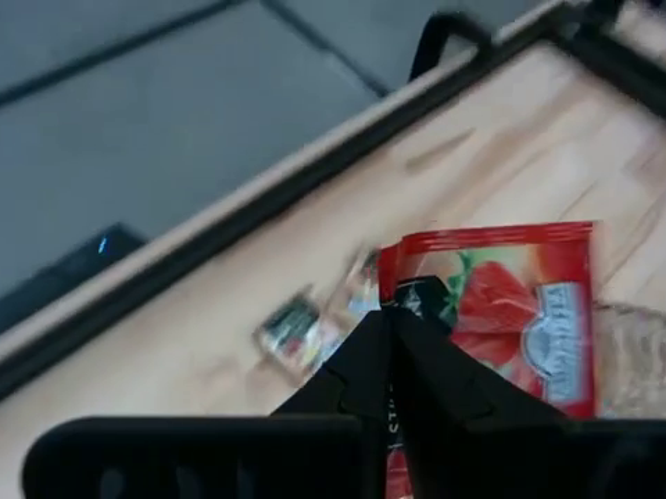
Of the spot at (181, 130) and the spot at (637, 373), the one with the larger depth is the spot at (181, 130).
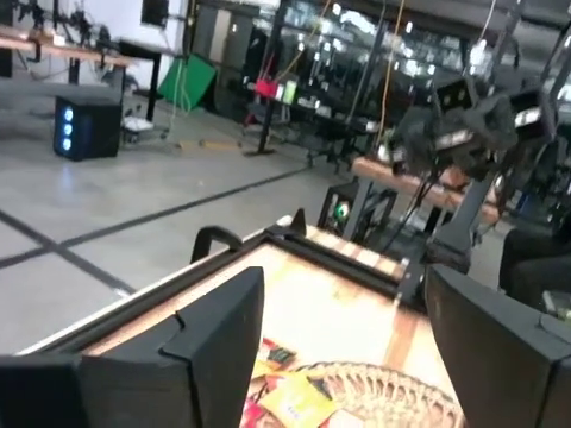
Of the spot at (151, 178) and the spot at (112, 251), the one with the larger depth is the spot at (151, 178).
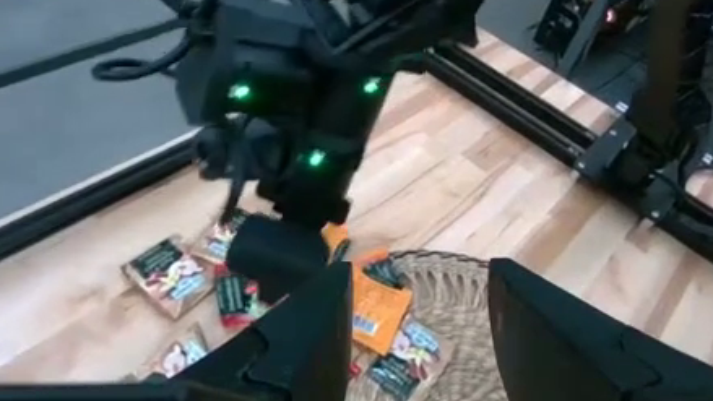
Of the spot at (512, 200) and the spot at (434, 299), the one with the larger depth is the spot at (512, 200).
